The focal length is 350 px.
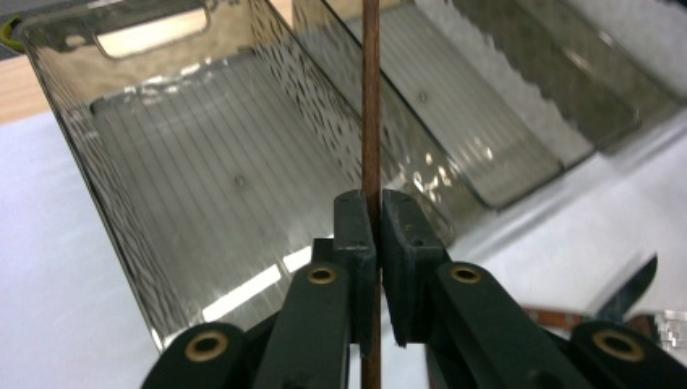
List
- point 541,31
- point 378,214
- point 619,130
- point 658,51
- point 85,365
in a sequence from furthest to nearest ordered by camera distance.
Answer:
point 658,51
point 541,31
point 619,130
point 85,365
point 378,214

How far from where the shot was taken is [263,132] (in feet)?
0.967

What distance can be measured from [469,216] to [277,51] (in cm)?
19.7

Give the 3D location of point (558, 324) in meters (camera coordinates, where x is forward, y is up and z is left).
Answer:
(0.245, -0.091, -0.151)

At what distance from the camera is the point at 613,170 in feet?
1.059

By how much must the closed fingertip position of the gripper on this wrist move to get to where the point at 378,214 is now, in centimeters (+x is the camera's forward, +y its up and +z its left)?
(-2.3, 0.2, 0.1)

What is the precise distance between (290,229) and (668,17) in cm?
44.1

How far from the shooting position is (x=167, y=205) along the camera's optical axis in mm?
258

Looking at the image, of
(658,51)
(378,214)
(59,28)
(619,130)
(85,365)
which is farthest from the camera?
(658,51)

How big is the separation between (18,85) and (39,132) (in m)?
0.075

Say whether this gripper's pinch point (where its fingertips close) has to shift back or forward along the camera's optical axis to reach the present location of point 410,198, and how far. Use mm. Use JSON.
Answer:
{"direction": "back", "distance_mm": 19}

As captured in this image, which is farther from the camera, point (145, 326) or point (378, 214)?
point (145, 326)

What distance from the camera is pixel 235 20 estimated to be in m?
0.304

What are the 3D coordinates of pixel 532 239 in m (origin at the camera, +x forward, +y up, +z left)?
(0.283, -0.036, -0.153)

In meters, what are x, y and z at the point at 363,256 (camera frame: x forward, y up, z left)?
(0.071, -0.013, -0.004)

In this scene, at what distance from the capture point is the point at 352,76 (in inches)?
10.91

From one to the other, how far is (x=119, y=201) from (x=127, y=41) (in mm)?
136

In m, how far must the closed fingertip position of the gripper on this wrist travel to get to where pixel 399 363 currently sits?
0.160

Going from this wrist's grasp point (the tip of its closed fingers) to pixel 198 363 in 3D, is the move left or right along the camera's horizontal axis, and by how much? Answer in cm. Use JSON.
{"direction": "left", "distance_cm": 3.1}

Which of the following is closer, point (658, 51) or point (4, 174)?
point (4, 174)

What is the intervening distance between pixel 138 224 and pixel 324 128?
0.150 meters

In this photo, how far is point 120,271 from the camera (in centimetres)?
23.5

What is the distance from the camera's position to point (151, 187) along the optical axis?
263 mm

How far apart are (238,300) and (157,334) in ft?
0.261

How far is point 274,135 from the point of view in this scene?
0.295m

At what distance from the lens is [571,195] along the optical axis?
306 millimetres

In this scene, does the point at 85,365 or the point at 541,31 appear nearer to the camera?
the point at 85,365
